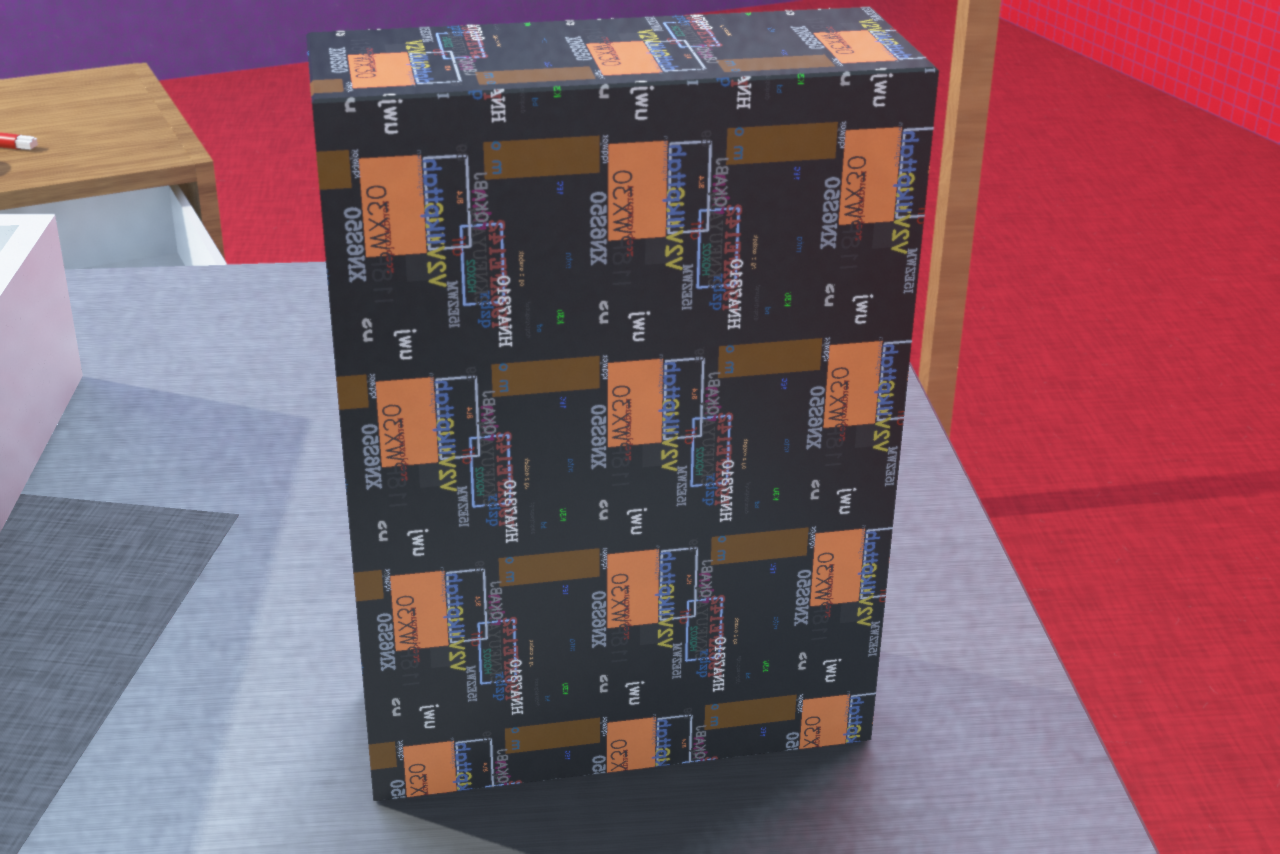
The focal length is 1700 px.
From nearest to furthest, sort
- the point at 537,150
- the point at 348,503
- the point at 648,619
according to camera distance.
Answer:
the point at 537,150 → the point at 348,503 → the point at 648,619

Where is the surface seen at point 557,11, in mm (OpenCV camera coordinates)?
(-180, -908, 3716)

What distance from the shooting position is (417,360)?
0.436 m

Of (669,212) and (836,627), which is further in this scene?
(836,627)

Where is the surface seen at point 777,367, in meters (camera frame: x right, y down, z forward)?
(0.037, -0.016, 0.458)

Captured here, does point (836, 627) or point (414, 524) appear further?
point (836, 627)

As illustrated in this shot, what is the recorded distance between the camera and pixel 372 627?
47.4cm

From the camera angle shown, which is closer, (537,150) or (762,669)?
(537,150)

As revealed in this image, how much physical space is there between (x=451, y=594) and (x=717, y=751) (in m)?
0.104

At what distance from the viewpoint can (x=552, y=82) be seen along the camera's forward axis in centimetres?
41.0

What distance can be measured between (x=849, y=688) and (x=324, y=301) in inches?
14.95

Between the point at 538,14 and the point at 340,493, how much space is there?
3.185 m

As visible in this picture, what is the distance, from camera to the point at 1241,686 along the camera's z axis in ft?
5.803

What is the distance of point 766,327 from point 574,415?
0.184 feet

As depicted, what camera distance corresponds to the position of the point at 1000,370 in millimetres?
2374

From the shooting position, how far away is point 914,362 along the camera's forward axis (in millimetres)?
2392

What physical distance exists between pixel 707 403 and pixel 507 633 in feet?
0.293

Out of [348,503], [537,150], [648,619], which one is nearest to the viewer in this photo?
[537,150]

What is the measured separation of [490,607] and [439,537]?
2.8cm

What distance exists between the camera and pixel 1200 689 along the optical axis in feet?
5.787

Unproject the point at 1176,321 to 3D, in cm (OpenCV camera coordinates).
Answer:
(79.3, -15.6, 251.4)

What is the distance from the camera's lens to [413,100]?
402 millimetres

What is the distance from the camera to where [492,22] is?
144.23 inches
